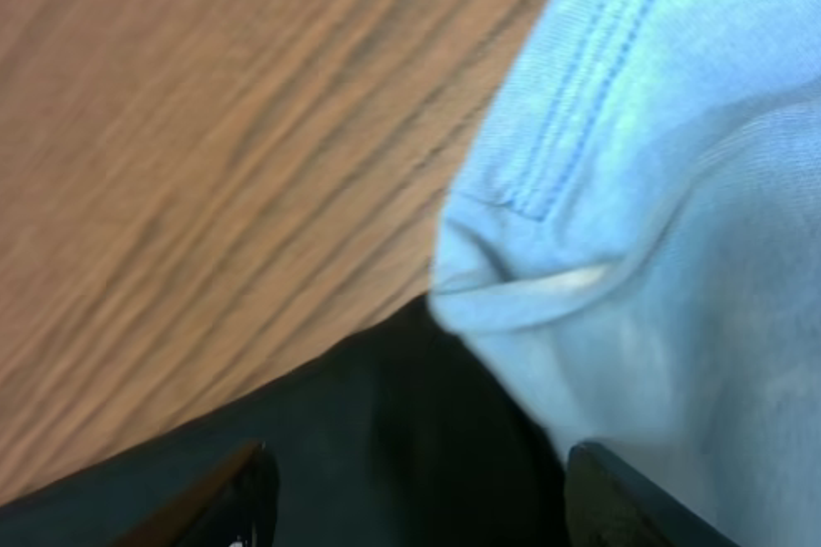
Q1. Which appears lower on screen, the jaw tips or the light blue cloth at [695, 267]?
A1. the jaw tips

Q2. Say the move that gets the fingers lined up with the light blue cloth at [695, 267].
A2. 2.0 in to the right, 1.2 in up

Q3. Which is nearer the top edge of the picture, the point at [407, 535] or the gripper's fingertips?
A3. the gripper's fingertips

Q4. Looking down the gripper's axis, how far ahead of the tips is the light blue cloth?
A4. 0.7 in

